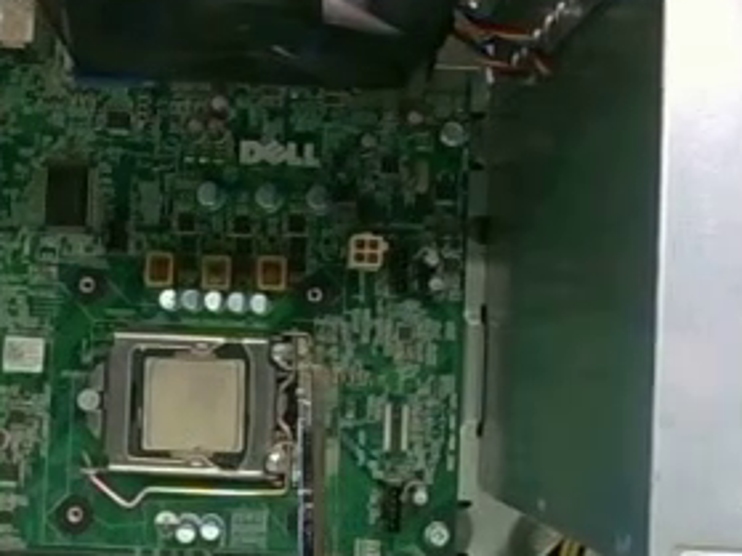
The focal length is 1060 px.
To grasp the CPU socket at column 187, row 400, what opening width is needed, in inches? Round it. 2 in
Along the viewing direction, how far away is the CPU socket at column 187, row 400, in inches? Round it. 13 in
